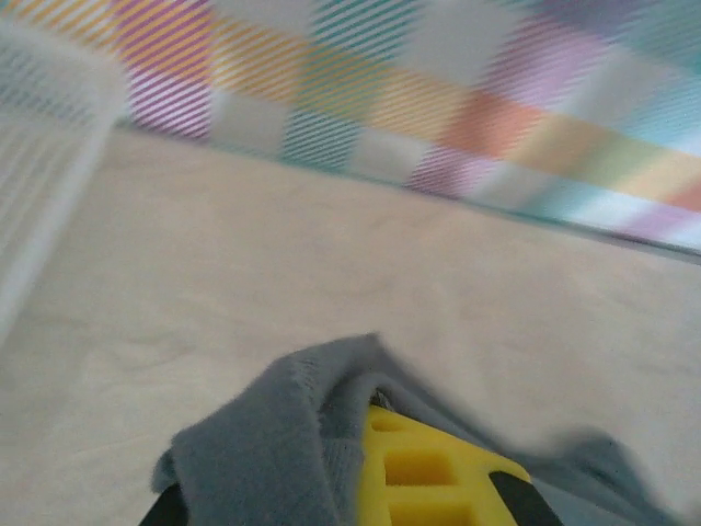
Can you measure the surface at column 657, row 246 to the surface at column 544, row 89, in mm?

410

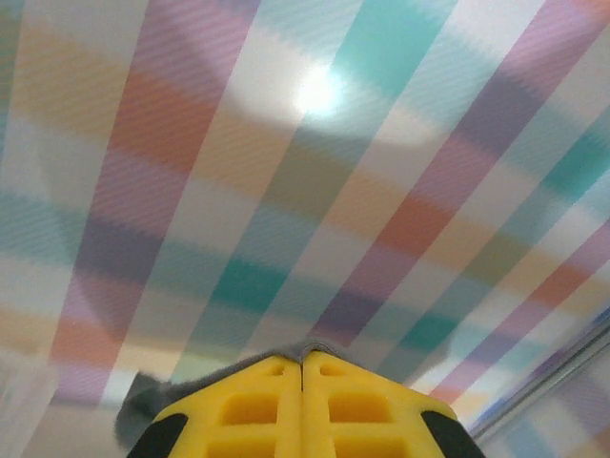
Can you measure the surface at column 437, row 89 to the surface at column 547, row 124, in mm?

169

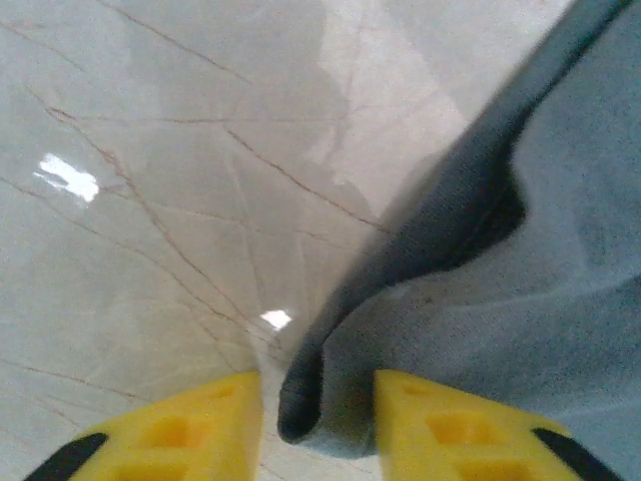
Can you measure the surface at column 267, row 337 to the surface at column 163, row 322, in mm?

22

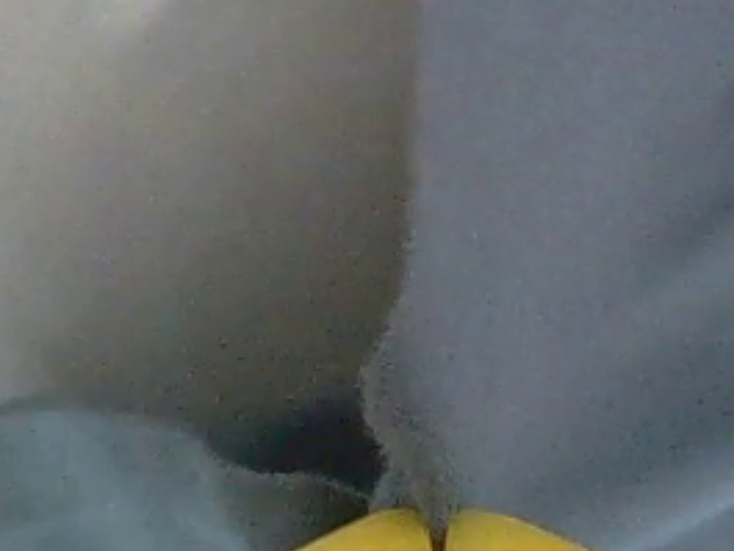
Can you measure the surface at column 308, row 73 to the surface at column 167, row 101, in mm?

25

